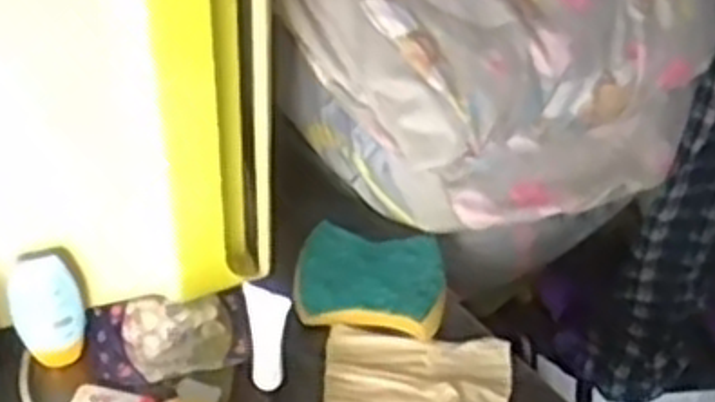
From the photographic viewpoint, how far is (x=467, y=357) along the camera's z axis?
780 millimetres

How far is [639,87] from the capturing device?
26.34 inches

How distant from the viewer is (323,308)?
0.791m

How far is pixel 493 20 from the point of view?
0.616 meters

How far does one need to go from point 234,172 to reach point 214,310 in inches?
5.69

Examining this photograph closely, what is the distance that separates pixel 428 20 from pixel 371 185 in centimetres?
24.7

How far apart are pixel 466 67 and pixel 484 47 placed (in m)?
0.018

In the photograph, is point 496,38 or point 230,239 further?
point 230,239

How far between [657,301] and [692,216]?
0.097m

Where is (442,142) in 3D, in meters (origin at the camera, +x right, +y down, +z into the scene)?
(0.046, -0.032, 0.608)

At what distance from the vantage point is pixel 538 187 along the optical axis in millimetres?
744

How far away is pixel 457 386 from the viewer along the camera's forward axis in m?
0.764

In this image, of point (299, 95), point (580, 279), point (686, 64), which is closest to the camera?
point (686, 64)

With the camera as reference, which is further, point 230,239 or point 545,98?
point 230,239

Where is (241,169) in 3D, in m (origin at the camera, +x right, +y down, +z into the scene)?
(-0.070, -0.019, 0.685)

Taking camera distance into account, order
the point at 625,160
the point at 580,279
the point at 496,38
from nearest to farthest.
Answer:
the point at 496,38 < the point at 625,160 < the point at 580,279

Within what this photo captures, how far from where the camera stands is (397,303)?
0.786 m

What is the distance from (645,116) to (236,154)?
0.276m

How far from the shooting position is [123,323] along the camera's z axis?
2.546 feet

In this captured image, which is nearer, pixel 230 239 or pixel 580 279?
pixel 230 239

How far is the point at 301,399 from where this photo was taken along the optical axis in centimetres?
76.2

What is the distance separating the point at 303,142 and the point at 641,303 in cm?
28.8

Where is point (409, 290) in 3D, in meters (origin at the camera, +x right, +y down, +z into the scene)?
(0.036, 0.062, 0.786)
